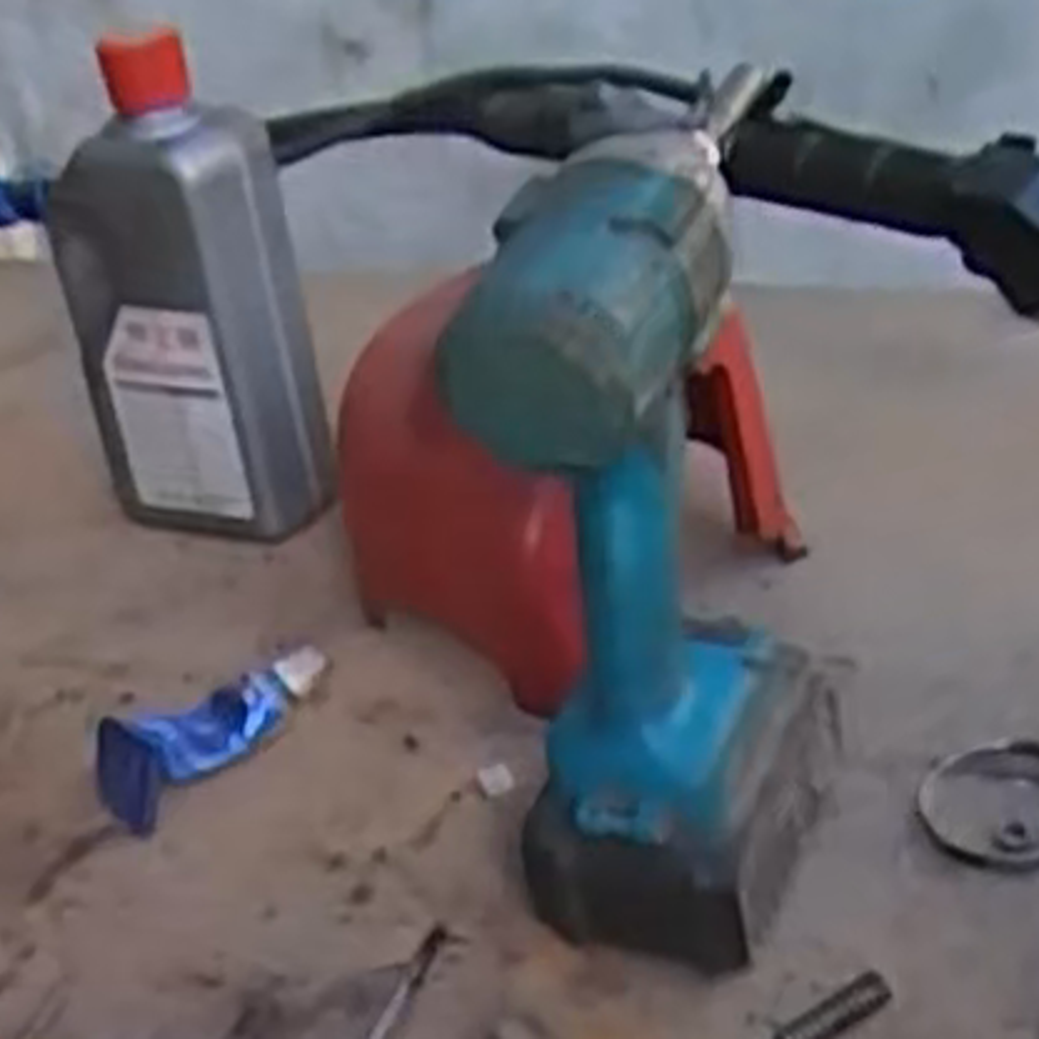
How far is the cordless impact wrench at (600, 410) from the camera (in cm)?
56.3
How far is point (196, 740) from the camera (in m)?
0.679
